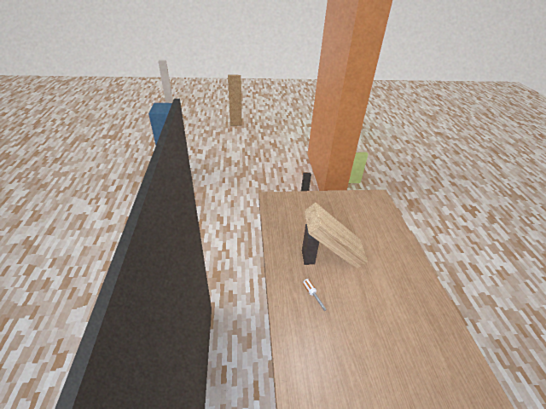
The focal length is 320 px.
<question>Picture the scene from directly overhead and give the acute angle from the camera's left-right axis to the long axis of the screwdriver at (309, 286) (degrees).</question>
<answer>64</answer>
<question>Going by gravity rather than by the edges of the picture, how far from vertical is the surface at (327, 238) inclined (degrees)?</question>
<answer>0</answer>
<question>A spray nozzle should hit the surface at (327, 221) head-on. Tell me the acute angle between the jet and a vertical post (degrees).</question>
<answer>43</answer>
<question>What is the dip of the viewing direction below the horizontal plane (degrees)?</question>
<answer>40</answer>
